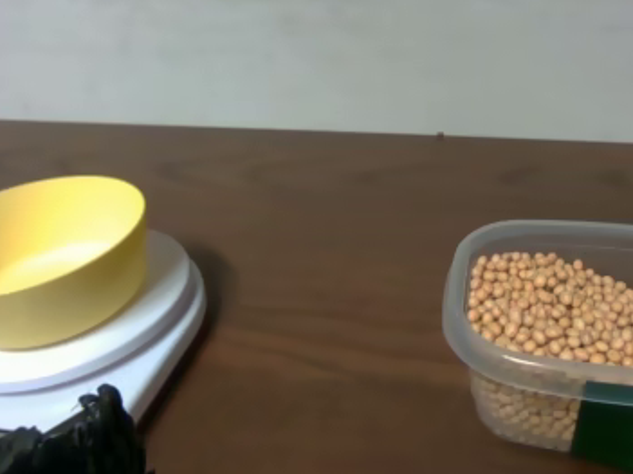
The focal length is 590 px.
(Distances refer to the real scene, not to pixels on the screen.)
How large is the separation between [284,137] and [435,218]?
23.3cm

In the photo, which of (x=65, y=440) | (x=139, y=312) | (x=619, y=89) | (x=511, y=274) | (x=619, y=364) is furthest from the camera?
(x=619, y=89)

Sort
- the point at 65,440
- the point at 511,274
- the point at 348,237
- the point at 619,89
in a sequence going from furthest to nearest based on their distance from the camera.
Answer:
the point at 619,89
the point at 348,237
the point at 511,274
the point at 65,440

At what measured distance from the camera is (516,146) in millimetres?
568

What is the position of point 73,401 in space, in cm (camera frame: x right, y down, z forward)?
(-11.9, 8.2, 31.4)

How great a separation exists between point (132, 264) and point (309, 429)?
0.132 meters

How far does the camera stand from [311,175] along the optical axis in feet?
1.829

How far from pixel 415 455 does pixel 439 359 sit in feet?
0.220

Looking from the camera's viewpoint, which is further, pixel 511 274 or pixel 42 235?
pixel 42 235

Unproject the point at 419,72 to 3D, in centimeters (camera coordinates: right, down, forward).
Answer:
(10.4, -16.6, 57.8)

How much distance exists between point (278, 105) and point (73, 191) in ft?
0.984

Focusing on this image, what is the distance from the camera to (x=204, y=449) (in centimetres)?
30.7

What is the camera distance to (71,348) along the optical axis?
1.075 feet

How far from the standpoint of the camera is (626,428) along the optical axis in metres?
0.234

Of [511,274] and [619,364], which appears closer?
[619,364]

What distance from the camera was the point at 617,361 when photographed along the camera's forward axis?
248mm

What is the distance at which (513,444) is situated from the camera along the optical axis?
0.928 ft

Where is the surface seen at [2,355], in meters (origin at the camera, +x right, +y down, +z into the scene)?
(-0.159, 0.061, 0.329)

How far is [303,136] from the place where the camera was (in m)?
0.640

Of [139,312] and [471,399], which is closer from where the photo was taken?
[471,399]

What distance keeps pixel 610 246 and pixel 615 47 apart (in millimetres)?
302

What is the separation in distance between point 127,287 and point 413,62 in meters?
0.367

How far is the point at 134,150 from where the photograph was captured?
0.643 m
